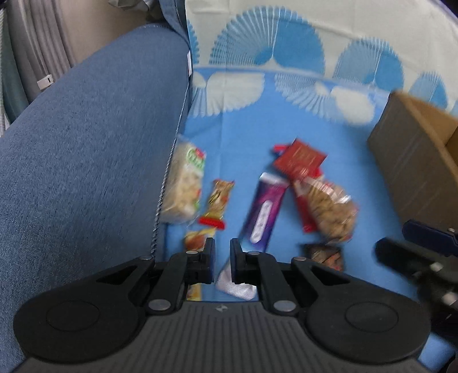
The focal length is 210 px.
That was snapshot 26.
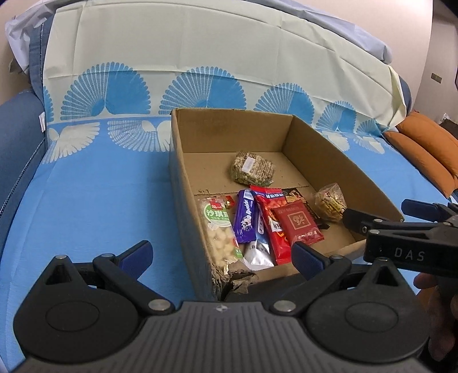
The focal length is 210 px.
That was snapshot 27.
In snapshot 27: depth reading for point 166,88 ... 55 centimetres
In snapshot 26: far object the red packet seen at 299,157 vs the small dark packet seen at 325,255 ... the red packet
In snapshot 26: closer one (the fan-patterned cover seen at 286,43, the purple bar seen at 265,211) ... the purple bar
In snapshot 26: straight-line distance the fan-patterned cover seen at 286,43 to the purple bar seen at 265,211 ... 40 centimetres
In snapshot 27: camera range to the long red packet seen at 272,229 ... 30 centimetres
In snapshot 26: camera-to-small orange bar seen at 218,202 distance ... 26 centimetres
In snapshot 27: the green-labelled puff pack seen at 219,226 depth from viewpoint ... 27 centimetres
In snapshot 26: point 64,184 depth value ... 11 centimetres
